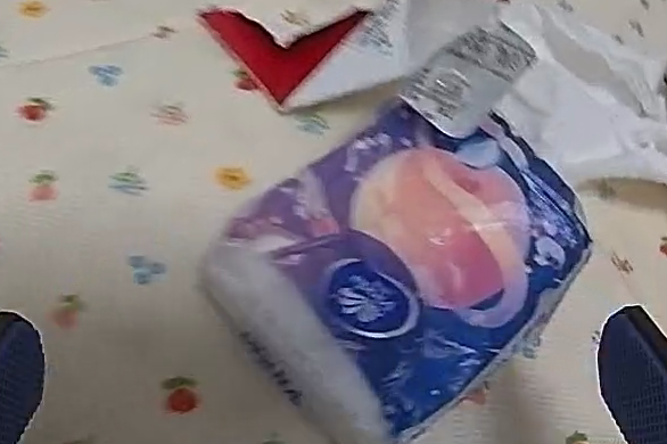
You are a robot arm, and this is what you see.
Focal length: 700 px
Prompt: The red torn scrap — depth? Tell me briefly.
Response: About 19.2 cm from the camera.

